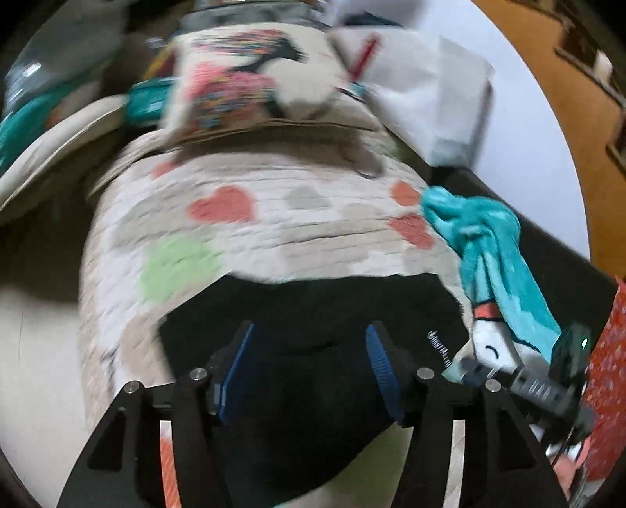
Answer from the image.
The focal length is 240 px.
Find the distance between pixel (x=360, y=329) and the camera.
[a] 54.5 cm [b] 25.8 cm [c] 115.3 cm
b
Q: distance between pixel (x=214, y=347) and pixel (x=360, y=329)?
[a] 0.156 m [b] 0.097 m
a
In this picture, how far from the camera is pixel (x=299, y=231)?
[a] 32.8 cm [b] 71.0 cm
a
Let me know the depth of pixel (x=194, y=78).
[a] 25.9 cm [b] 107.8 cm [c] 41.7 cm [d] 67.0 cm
a
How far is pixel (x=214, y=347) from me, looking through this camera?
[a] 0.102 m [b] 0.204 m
b
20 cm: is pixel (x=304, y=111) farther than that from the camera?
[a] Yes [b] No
a
